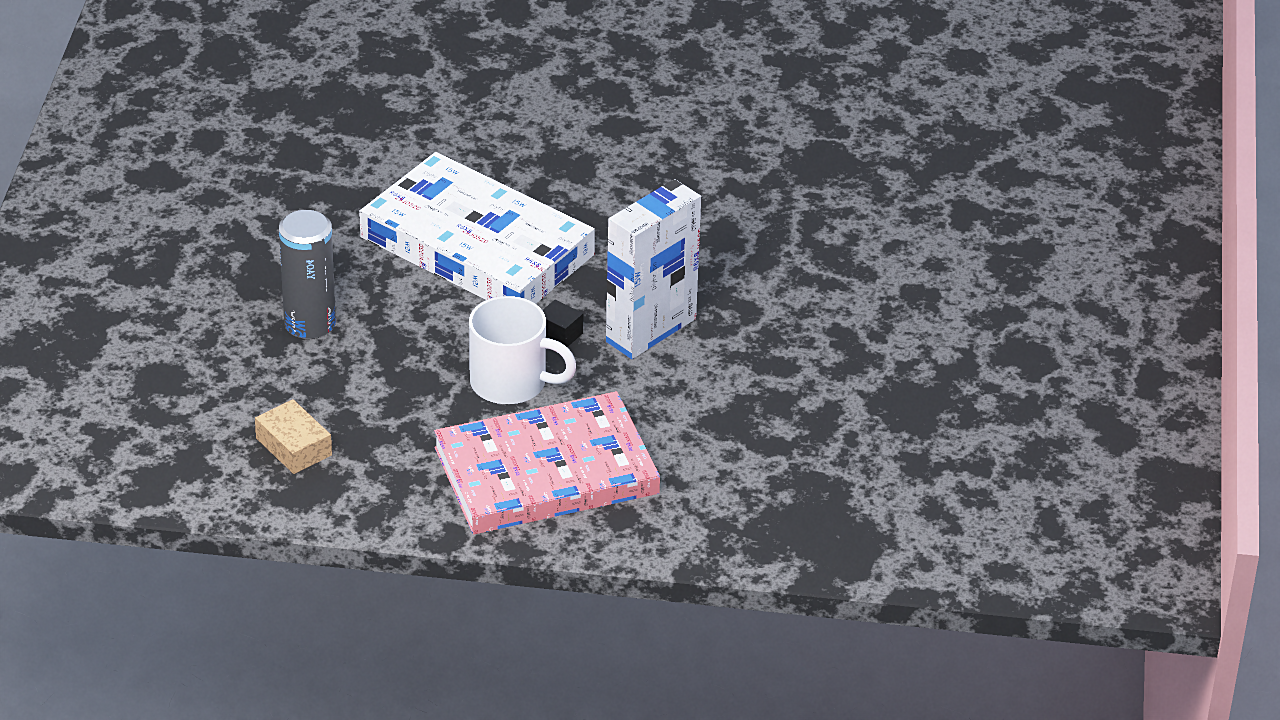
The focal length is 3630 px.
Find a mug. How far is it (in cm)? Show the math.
Pixel: (512, 351)
Endpoints: (520, 298), (523, 401)
Size in pixels = √((523 - 520)² + (401 - 298)²) = 103 px
True size ≈ 10.5 cm
Distance = focal length × true size / size in pixels = 3630 × 10.5 / 103 = 370.0 cm
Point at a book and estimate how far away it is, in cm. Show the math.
Pixel: (546, 462)
Endpoints: (450, 483), (641, 440)
Size in pixels = √((641 - 450)² + (483 - 440)²) = 196 px
True size ≈ 19.6 cm
Distance = focal length × true size / size in pixels = 3630 × 19.6 / 196 = 363.0 cm
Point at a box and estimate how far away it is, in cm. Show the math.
Pixel: (476, 231)
Endpoints: (386, 190), (566, 276)
Size in pixels = √((566 - 386)² + (276 - 190)²) = 199 px
True size ≈ 22.1 cm
Distance = focal length × true size / size in pixels = 3630 × 22.1 / 199 = 403.1 cm
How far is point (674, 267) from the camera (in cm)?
367.7
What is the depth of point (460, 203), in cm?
383.2
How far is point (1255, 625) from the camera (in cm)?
449.0
